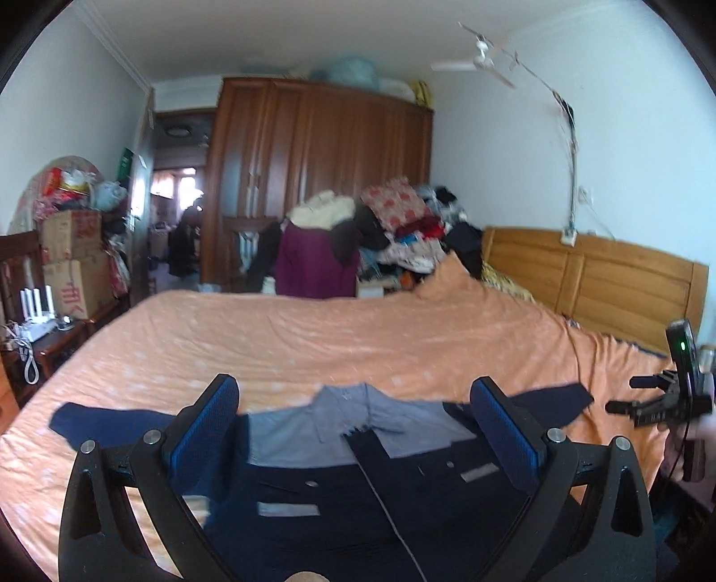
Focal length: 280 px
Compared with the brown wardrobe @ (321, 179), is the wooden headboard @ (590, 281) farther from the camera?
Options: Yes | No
No
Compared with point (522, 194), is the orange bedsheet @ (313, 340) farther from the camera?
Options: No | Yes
No
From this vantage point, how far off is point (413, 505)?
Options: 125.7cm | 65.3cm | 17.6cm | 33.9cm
33.9cm
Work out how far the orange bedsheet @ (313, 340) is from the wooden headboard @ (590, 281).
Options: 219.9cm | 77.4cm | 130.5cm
130.5cm
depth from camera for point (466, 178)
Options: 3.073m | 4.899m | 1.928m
1.928m
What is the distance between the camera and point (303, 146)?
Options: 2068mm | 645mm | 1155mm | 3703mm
2068mm
